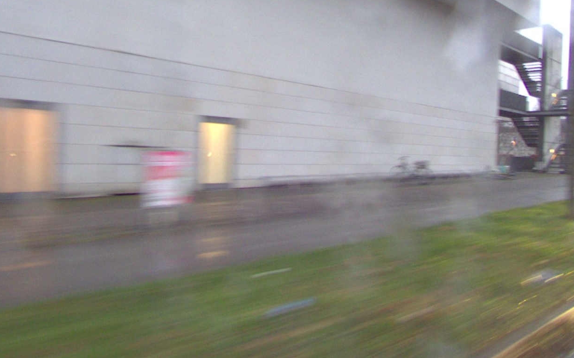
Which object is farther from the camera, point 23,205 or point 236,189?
point 236,189

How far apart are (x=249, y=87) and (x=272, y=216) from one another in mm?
6483

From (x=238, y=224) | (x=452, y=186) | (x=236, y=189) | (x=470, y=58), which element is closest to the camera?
(x=238, y=224)

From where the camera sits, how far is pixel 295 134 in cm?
1605

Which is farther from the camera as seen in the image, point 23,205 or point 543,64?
point 543,64

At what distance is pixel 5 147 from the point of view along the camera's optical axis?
390 inches

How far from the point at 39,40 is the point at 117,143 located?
2906mm

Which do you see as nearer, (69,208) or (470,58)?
(69,208)

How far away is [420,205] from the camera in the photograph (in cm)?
1167

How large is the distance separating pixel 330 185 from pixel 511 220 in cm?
828

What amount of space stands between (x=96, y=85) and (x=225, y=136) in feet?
13.5

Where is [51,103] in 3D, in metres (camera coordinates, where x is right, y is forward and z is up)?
(-5.44, 10.47, 1.69)

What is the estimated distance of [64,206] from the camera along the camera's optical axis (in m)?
9.61

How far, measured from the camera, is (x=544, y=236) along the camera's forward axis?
7.18 meters

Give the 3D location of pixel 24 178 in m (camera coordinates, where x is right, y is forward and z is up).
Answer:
(-5.90, 10.20, 0.02)

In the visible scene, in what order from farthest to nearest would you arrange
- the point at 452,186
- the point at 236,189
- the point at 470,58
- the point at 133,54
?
1. the point at 470,58
2. the point at 452,186
3. the point at 236,189
4. the point at 133,54

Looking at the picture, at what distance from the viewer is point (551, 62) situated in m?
34.1

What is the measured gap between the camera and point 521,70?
3659cm

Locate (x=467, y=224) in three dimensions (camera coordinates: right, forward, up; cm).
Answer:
(312, 818, -75)

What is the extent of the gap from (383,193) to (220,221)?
23.6 ft

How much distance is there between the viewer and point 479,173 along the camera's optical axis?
2520 cm

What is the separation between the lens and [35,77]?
10.2 meters

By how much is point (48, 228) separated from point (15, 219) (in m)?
0.99
